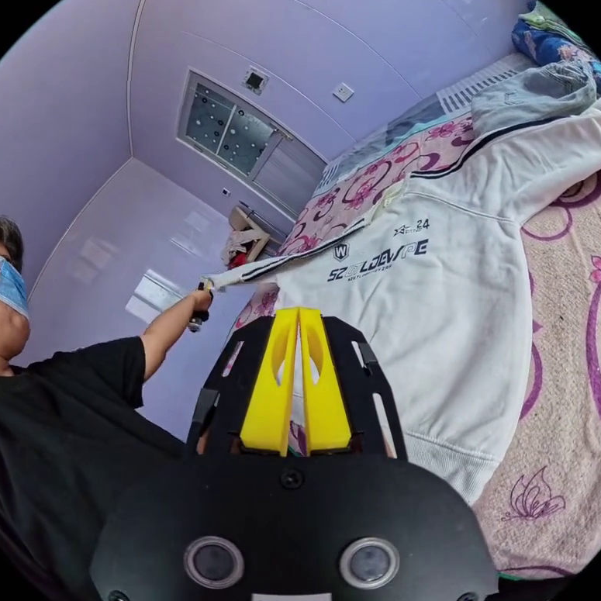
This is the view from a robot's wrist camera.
Work out which of the surface at (469, 309) and the surface at (237, 150) is closer to the camera.
Options: the surface at (469, 309) | the surface at (237, 150)
the surface at (469, 309)
Work out which of the surface at (361, 160) and the surface at (125, 321) is closer to the camera.
Options: the surface at (125, 321) | the surface at (361, 160)
the surface at (361, 160)
Work out which of the surface at (142, 244) and the surface at (417, 171) is closer to the camera.
Options: the surface at (417, 171) | the surface at (142, 244)
the surface at (417, 171)
Compute the depth of the surface at (267, 205) in camera coordinates.
Options: 4.12 meters | 2.41 meters | 1.41 meters | 0.82 meters
2.41 meters
